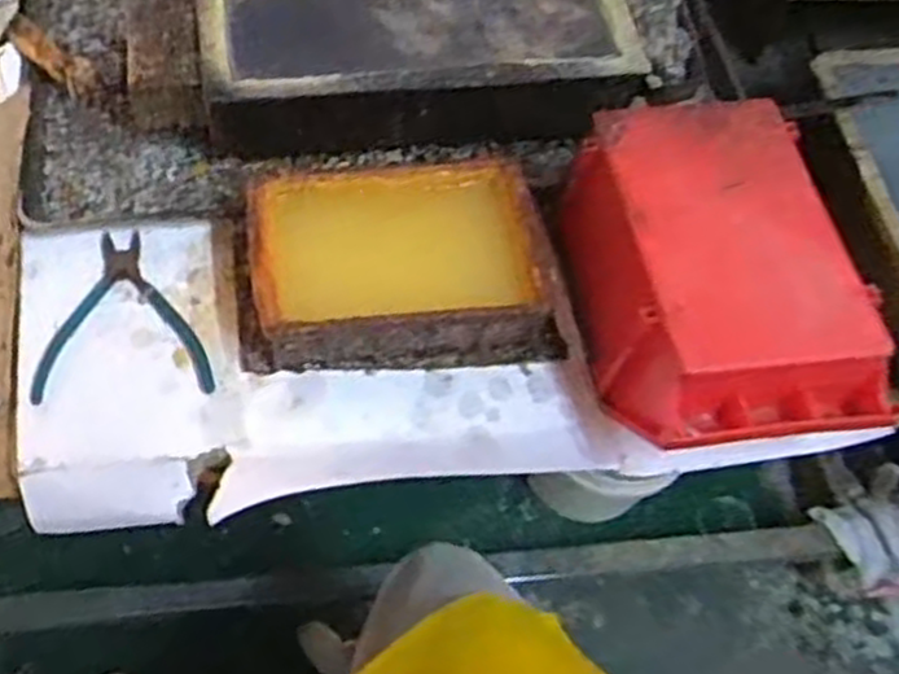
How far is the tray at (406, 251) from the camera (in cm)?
68.3
